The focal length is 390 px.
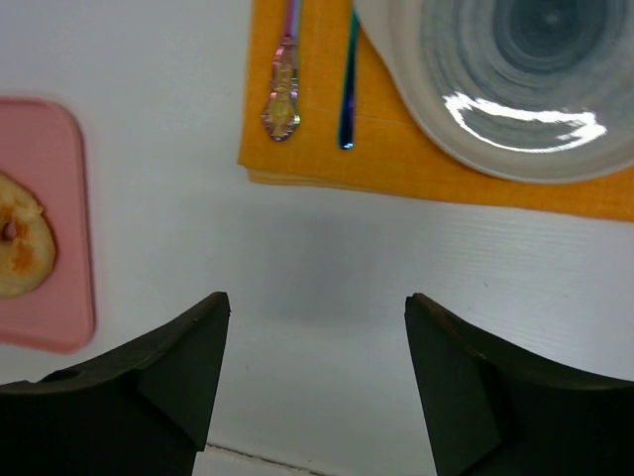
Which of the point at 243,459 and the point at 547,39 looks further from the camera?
the point at 243,459

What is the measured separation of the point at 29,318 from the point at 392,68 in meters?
0.38

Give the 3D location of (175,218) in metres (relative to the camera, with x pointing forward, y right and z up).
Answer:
(0.308, -0.117, 0.019)

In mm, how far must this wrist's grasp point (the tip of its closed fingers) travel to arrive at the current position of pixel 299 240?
142

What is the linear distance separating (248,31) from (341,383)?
0.27 m

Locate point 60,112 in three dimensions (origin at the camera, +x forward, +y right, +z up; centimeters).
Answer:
(30.6, -20.9, 10.4)

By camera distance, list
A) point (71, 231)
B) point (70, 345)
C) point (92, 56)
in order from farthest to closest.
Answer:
1. point (70, 345)
2. point (71, 231)
3. point (92, 56)

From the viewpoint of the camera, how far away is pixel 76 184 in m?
0.32

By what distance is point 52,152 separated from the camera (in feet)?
1.04

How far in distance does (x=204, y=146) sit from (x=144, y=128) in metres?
0.05

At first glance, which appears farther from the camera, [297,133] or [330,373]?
[330,373]

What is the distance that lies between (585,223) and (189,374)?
0.25 m

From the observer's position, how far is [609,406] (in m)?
0.05

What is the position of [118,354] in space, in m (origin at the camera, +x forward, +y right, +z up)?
(0.087, -0.046, -0.025)

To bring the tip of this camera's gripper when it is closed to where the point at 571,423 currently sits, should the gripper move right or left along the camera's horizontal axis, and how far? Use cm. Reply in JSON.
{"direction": "right", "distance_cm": 3.7}

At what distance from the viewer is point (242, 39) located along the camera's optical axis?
26.7 centimetres

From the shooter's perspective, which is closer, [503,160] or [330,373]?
[503,160]

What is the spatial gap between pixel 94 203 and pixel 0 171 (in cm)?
9.4

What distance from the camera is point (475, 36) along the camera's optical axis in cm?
22.7

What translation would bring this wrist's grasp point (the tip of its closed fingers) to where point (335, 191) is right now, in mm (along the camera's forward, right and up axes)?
(127, 11, 57)

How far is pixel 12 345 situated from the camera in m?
0.37

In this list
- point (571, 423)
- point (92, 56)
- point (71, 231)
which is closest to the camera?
point (571, 423)

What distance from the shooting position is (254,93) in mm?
269

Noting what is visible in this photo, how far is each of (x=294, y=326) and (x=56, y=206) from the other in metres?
0.23

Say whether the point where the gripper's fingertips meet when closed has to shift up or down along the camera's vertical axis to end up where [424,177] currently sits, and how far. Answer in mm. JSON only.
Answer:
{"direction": "up", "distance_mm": 64}

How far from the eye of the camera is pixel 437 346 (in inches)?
4.39

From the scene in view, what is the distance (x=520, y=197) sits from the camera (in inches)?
9.59
